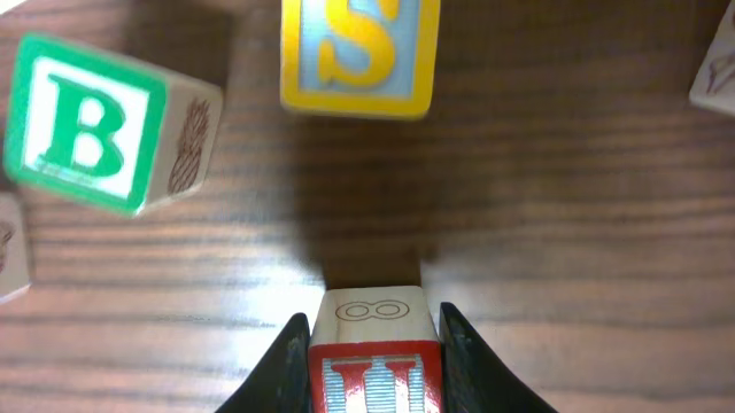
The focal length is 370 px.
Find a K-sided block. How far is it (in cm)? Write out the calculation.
Pixel: (373, 348)
Opposite edges: (309, 349), (440, 349)
Size in the image = 440 - 309 = 131 px
Real size: about 2.8 cm
Depth = focal length * real size / size in the image = 370 * 2.8 / 131 = 7.9 cm
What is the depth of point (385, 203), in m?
0.109
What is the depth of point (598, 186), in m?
0.107
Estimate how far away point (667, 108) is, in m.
0.102
